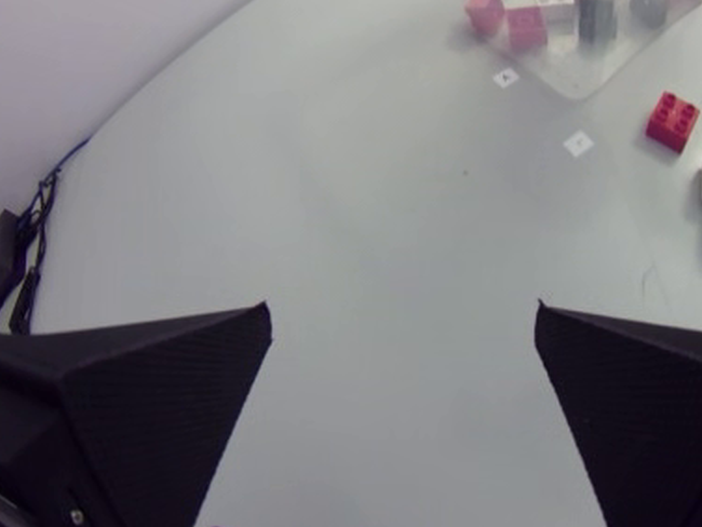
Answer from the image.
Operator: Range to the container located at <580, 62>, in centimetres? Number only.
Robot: 21.8
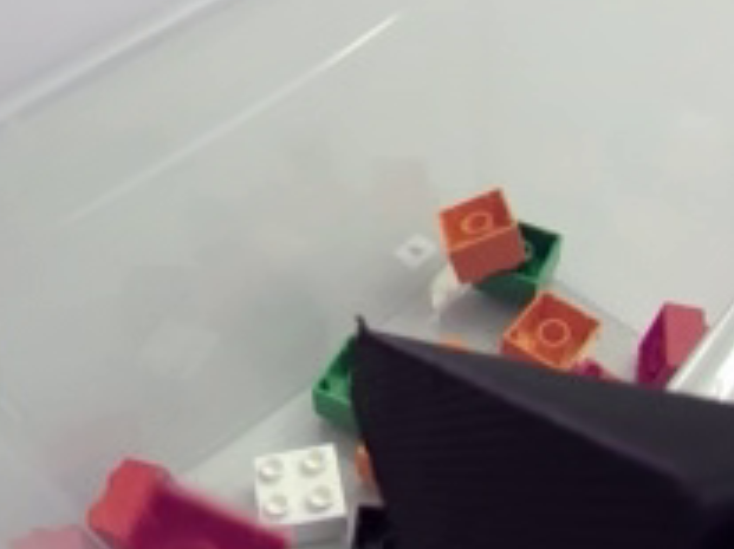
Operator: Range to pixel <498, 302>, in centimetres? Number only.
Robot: 36.9
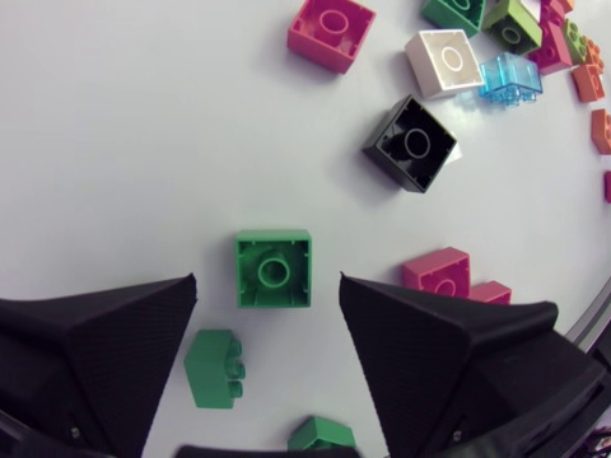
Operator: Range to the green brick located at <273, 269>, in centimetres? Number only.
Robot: 12.6
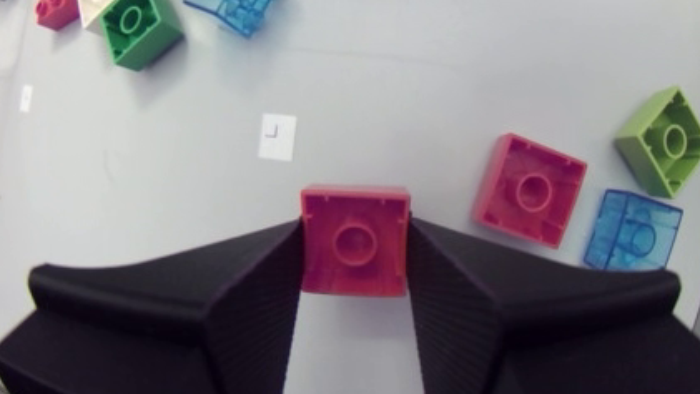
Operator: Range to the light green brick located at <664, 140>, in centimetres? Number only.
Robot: 10.5
